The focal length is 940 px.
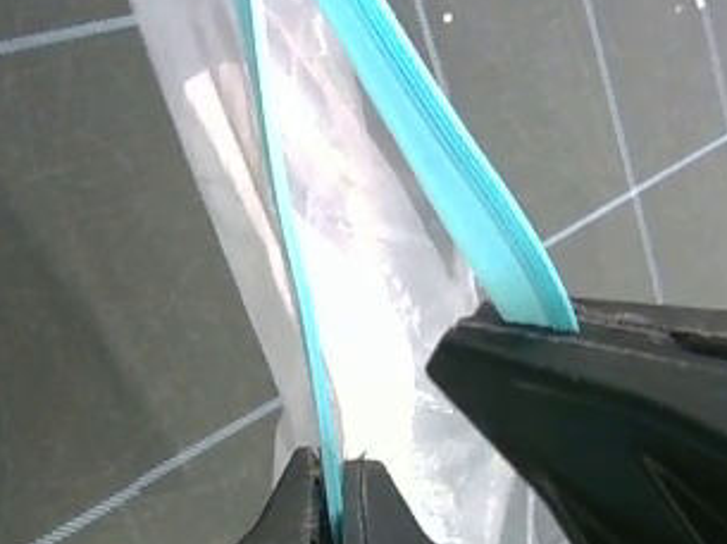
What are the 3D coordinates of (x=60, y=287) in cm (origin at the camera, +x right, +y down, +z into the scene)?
(-7.2, 0.4, 22.4)

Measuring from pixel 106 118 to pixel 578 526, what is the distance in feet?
0.520

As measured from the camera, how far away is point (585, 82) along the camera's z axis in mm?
388

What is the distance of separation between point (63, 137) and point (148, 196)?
0.085 ft

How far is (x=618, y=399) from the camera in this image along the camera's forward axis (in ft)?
0.389

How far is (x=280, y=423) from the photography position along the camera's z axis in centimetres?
26.1

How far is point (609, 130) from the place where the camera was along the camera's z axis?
0.398 meters

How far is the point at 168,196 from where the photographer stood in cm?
24.7

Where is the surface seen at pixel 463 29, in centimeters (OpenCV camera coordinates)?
(3.5, -8.4, 33.8)

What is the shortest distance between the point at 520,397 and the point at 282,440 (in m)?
0.133

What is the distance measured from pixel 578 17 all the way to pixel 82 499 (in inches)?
10.92

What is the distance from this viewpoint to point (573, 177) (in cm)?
37.7

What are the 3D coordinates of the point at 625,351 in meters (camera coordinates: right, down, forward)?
(0.034, 0.011, 0.122)

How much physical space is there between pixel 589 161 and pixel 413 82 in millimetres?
281

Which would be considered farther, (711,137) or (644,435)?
(711,137)

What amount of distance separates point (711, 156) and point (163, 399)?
32.4cm

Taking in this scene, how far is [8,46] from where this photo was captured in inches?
8.73

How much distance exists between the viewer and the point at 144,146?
0.244 m

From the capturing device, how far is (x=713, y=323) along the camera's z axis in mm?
122
